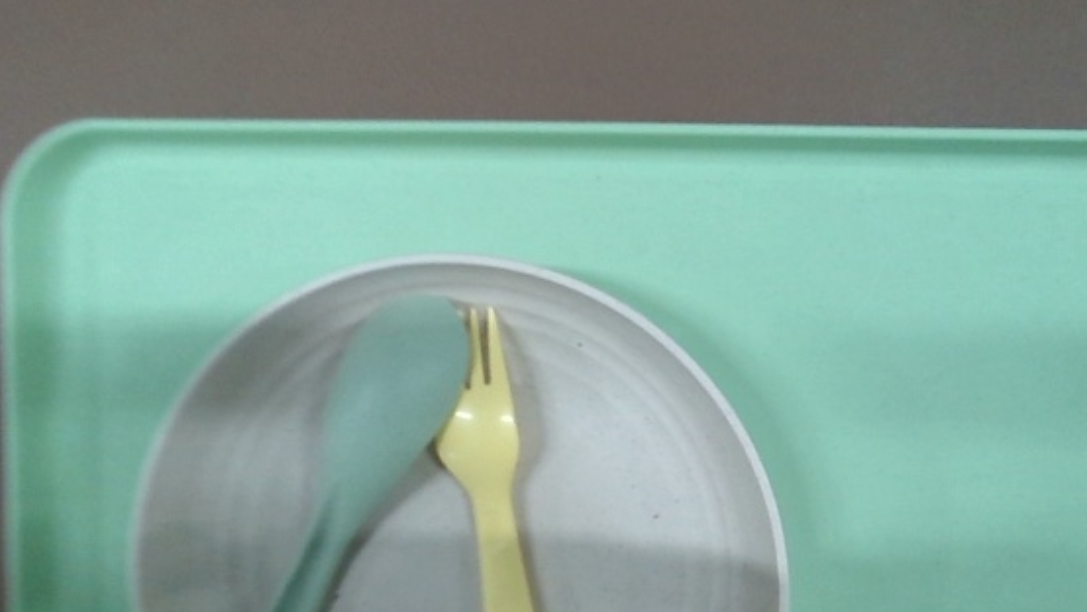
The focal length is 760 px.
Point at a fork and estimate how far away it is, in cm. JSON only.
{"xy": [475, 446], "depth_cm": 22.4}
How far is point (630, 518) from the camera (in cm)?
24.0
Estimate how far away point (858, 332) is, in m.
0.232
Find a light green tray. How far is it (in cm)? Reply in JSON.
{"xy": [942, 318], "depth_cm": 23.0}
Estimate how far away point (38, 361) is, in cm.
24.5
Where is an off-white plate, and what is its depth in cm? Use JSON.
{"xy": [646, 503], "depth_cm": 23.9}
